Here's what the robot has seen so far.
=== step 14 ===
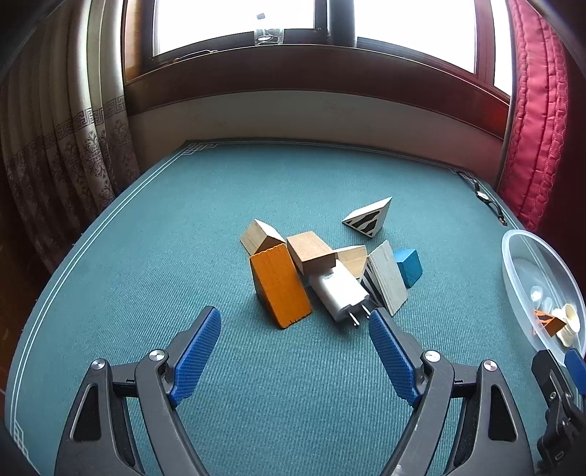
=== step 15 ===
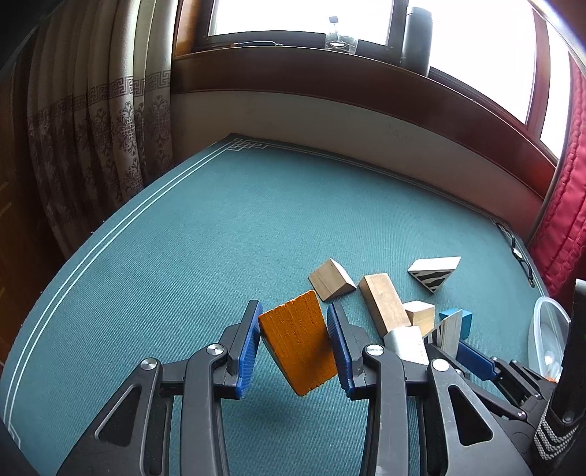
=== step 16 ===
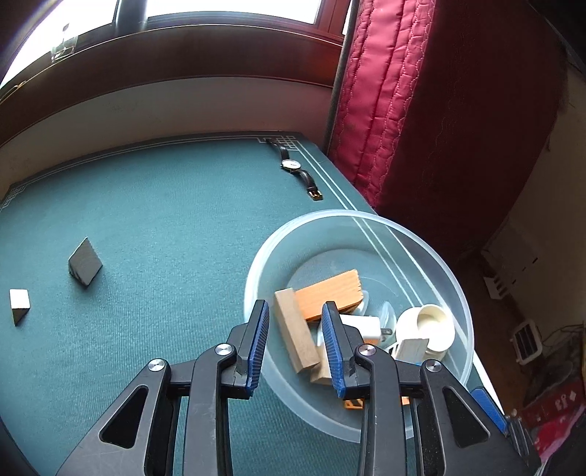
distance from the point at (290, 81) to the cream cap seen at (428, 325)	0.485 metres
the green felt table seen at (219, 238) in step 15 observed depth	0.232 metres
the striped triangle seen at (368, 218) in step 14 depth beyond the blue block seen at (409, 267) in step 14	0.038 metres
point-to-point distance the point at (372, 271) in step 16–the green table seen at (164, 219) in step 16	0.242 metres
